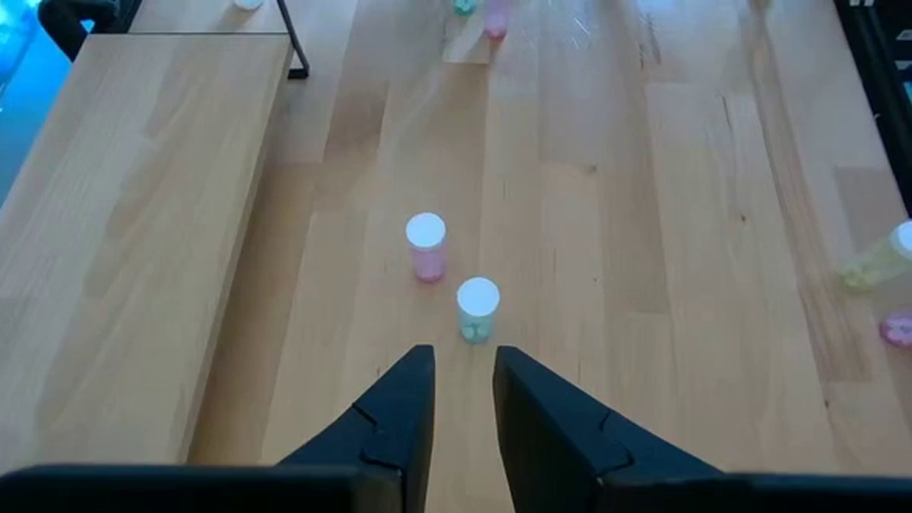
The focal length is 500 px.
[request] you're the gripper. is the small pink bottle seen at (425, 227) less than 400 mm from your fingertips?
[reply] yes
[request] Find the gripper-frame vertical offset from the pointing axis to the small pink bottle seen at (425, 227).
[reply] down by 24 mm
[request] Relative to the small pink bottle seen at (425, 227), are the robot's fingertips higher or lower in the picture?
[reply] lower
